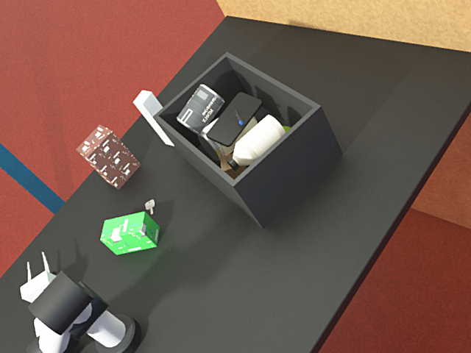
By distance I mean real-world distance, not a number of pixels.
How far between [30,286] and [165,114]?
21.08 inches

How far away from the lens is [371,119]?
142.2 centimetres

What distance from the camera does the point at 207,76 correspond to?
1527 millimetres

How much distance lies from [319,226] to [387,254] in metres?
0.99

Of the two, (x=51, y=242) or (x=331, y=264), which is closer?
(x=331, y=264)

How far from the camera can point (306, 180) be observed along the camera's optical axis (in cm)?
136.3

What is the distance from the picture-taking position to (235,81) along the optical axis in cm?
158.7

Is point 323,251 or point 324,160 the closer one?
point 323,251

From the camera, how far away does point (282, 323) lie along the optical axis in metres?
1.19

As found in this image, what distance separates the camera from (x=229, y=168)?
145.0 centimetres

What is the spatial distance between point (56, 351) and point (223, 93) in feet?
2.50

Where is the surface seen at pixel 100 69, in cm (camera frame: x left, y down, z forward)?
(88.8, -70.4, 388.0)

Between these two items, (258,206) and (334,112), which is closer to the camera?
(258,206)

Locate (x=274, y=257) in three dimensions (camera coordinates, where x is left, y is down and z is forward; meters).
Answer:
(-0.087, 0.179, 1.297)

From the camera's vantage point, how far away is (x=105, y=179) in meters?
1.68

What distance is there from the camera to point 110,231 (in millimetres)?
1458

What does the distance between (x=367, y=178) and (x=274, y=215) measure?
0.745ft
